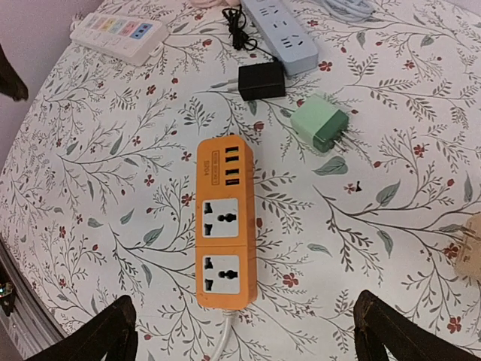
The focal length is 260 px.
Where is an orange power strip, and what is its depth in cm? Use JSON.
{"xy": [226, 262], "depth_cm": 21.2}
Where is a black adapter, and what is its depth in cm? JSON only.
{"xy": [261, 80], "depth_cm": 25.8}
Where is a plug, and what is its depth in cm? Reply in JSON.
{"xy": [318, 122], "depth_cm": 22.7}
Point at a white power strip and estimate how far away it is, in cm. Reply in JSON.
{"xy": [129, 39], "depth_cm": 34.4}
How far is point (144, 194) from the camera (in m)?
0.29
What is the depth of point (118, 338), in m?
0.08
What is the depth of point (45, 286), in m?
0.30
